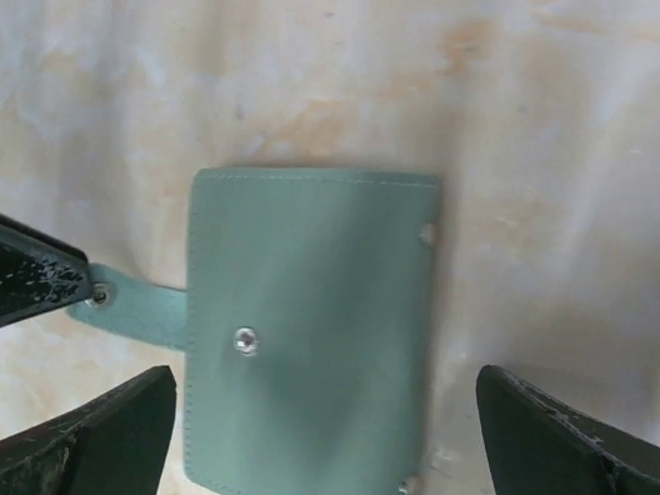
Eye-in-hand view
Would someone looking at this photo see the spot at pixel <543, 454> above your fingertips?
no

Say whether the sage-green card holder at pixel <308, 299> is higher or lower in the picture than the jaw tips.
higher

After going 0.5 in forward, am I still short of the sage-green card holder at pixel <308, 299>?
yes

